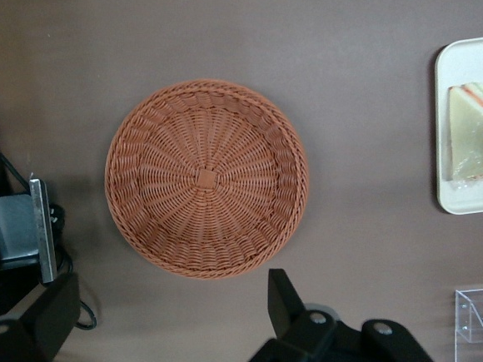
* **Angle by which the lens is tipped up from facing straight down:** 13 degrees
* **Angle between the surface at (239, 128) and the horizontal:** 5 degrees
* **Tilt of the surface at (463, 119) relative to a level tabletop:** 0 degrees
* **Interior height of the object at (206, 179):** 4.8cm
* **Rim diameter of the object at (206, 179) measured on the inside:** 27.4cm
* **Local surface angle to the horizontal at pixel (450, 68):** 0 degrees
